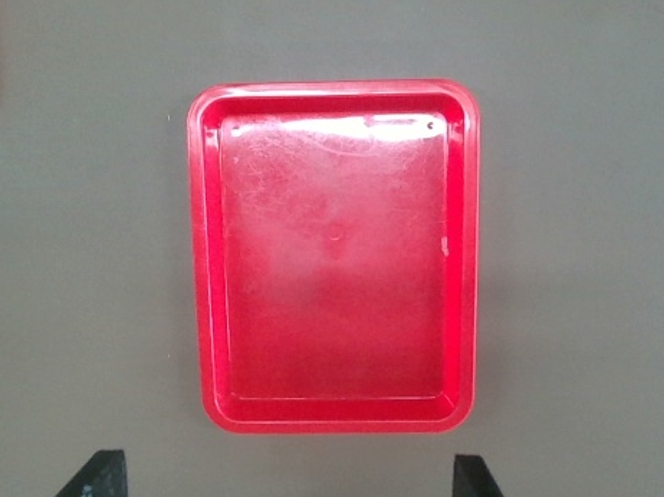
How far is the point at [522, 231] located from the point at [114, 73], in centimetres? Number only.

42.1

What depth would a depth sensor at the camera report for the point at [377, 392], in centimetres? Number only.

56.2

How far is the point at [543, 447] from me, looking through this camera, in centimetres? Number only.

56.4

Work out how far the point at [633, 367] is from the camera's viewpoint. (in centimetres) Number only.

55.1

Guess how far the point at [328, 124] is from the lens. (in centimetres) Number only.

53.2

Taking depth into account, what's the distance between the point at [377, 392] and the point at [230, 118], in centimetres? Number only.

30.7

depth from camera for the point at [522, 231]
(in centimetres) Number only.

53.9

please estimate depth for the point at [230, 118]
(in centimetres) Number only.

53.3

